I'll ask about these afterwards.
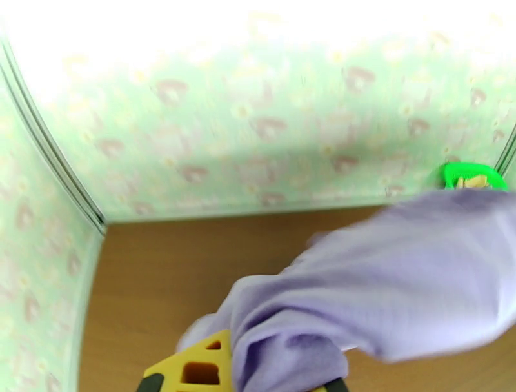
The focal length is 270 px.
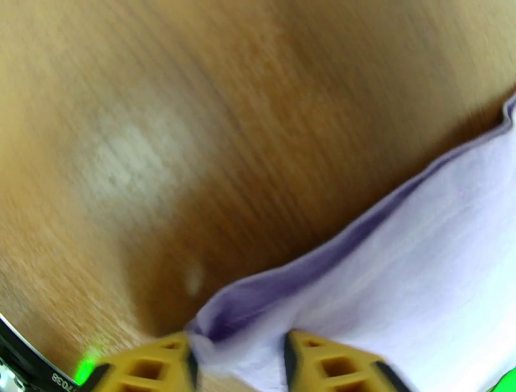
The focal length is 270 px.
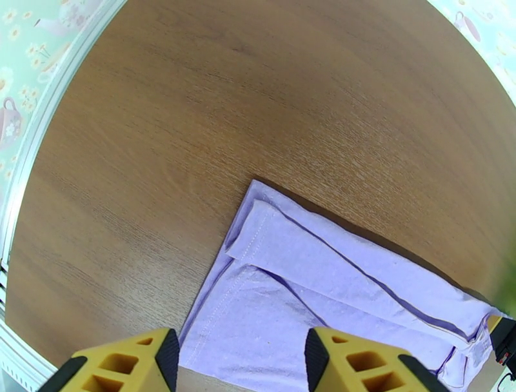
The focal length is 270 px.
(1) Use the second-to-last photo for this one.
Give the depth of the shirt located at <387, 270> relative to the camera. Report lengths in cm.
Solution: 7.5 centimeters
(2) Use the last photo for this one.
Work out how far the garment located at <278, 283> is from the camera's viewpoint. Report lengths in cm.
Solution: 23.9 centimeters
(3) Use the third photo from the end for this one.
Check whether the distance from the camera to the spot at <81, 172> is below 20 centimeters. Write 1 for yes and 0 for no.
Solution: 0
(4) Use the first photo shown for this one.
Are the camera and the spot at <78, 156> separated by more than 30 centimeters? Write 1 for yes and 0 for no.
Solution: 1
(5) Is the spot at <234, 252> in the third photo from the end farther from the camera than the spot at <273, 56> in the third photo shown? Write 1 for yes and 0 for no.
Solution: 1
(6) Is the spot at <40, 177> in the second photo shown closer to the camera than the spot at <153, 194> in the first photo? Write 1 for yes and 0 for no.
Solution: 1
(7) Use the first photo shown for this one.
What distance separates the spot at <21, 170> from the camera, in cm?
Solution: 39.0 centimeters
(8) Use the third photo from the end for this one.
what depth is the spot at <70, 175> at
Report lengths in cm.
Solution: 53.5 centimeters
